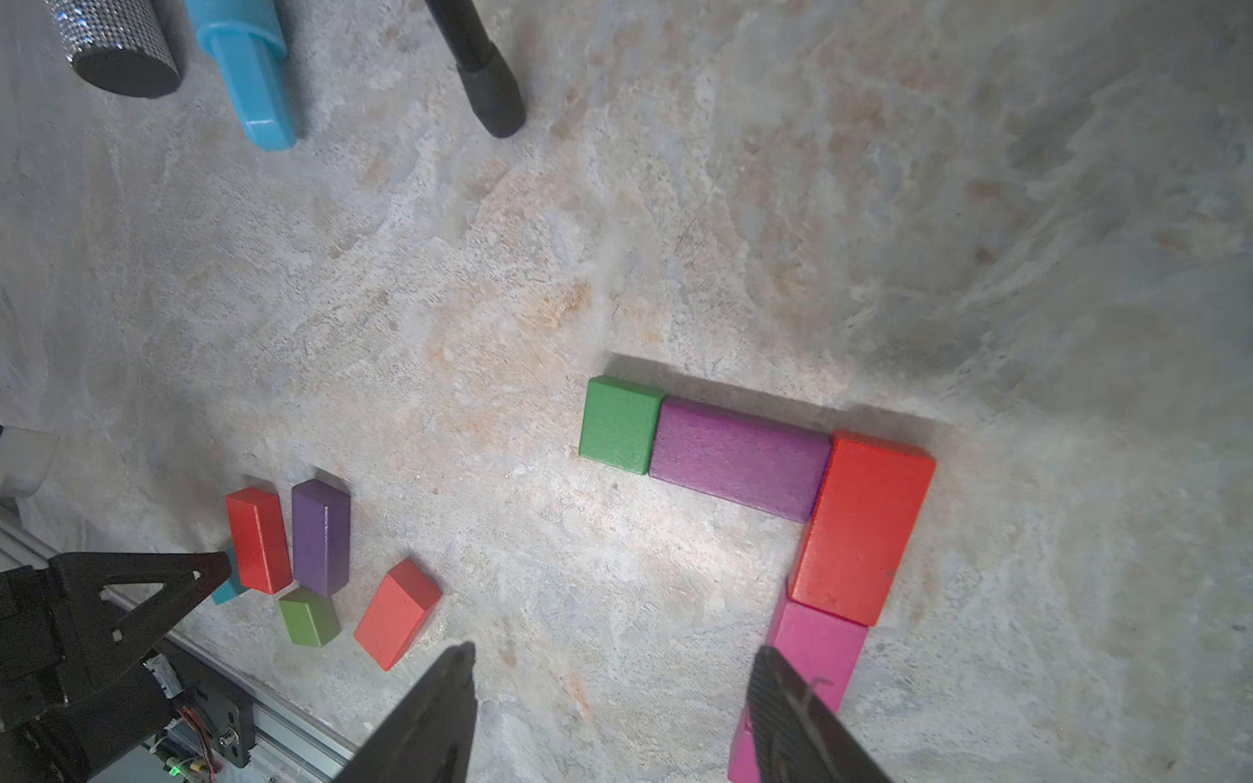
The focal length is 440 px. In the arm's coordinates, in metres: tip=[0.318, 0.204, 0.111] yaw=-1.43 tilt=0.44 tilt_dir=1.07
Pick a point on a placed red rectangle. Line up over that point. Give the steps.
Placed red rectangle: pixel (863, 526)
Where the gripper would land: (695, 491)
Error right in the image ≈ 0.060 m
Error up in the image ≈ 0.002 m
Image right, in the arm's axes = (cos(yaw), sin(yaw)) = (cos(-1.43), sin(-1.43)) = (0.140, -0.990)
Image up, in the arm's axes = (-sin(yaw), cos(yaw)) = (0.990, 0.140)
Move = error right × image right + error up × image up = 0.060 × (0.140, -0.990) + 0.002 × (0.990, 0.140) = (0.010, -0.059) m
Target = tip + move = (0.318, 0.204) + (0.010, -0.059) = (0.328, 0.145) m
Distance to move = √(0.010² + (-0.059)²) = 0.060 m
Lined up before moving (within 0.02 m)? 0.060 ≥ 0.02, so no
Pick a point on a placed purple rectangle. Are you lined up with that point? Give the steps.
Placed purple rectangle: pixel (739, 458)
Where the gripper would land: (695, 491)
Error right in the image ≈ 0.018 m
Error up in the image ≈ 0.020 m
Image right, in the arm's axes = (cos(yaw), sin(yaw)) = (cos(-1.43), sin(-1.43)) = (0.140, -0.990)
Image up, in the arm's axes = (-sin(yaw), cos(yaw)) = (0.990, 0.140)
Move = error right × image right + error up × image up = 0.018 × (0.140, -0.990) + 0.020 × (0.990, 0.140) = (0.022, -0.015) m
Target = tip + move = (0.318, 0.204) + (0.022, -0.015) = (0.340, 0.189) m
Distance to move = √(0.022² + (-0.015)²) = 0.027 m
Lined up (within 0.02 m)? 0.027 ≥ 0.02, so no
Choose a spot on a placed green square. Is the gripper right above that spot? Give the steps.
Placed green square: pixel (621, 422)
Where the gripper would land: (695, 491)
Error right in the image ≈ -0.028 m
Error up in the image ≈ 0.029 m
Image right, in the arm's axes = (cos(yaw), sin(yaw)) = (cos(-1.43), sin(-1.43)) = (0.140, -0.990)
Image up, in the arm's axes = (-sin(yaw), cos(yaw)) = (0.990, 0.140)
Move = error right × image right + error up × image up = -0.028 × (0.140, -0.990) + 0.029 × (0.990, 0.140) = (0.025, 0.032) m
Target = tip + move = (0.318, 0.204) + (0.025, 0.032) = (0.343, 0.236) m
Distance to move = √(0.025² + 0.032²) = 0.041 m
Lined up (within 0.02 m)? 0.041 ≥ 0.02, so no
